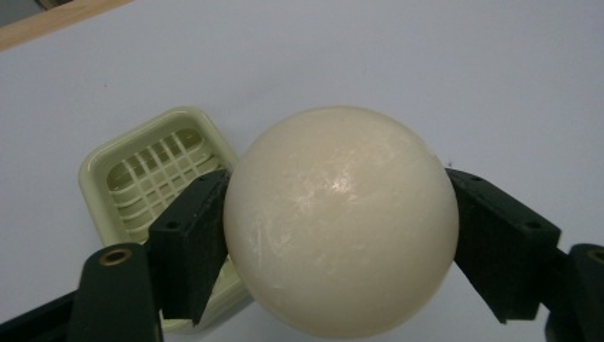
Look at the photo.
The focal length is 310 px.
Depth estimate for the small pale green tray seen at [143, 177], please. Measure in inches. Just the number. 7.8
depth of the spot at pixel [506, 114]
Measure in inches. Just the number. 9.2
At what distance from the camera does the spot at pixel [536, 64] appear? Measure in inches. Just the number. 10.1
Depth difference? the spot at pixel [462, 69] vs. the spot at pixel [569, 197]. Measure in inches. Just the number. 2.0
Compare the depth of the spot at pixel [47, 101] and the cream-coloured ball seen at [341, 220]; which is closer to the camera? cream-coloured ball seen at [341, 220]
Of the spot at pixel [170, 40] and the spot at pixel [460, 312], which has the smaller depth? spot at pixel [460, 312]
